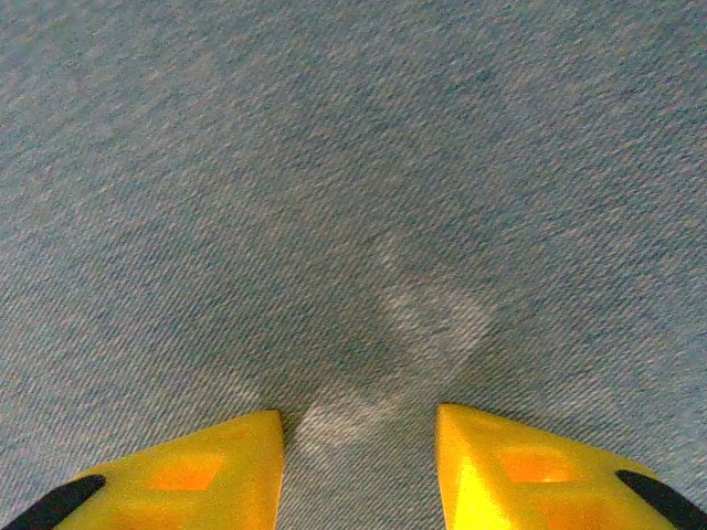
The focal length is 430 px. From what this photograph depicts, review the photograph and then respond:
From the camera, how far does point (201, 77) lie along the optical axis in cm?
8.4

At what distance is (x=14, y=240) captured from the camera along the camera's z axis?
9.9cm

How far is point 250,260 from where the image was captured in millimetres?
93

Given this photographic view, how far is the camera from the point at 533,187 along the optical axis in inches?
3.23

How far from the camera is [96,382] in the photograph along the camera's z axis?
0.327ft

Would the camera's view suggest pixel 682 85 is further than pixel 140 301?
No

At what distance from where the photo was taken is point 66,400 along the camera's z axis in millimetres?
101

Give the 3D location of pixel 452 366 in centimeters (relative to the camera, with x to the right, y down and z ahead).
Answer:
(2.1, 2.2, 9.4)

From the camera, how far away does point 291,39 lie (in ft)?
0.262

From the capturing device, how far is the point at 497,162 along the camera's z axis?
0.082 meters

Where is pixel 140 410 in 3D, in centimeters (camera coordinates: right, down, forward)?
(-4.9, 3.3, 9.8)

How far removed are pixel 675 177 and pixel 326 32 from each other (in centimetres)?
7.0

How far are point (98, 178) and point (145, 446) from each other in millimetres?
61

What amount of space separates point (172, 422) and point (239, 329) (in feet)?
0.086

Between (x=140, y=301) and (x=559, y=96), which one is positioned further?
(x=140, y=301)

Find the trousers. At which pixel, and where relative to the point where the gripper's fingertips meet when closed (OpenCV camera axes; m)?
(354, 166), offset (-0.001, -0.055, -0.008)

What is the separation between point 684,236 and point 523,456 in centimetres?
5.2
